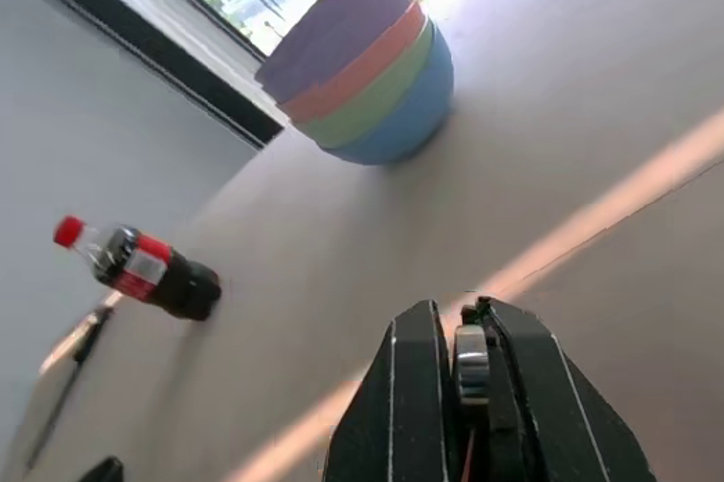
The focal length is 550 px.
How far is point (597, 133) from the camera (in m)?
0.33
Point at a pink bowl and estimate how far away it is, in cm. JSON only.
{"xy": [316, 103], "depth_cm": 38.0}
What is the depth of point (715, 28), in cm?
30.6
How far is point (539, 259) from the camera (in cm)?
31.0
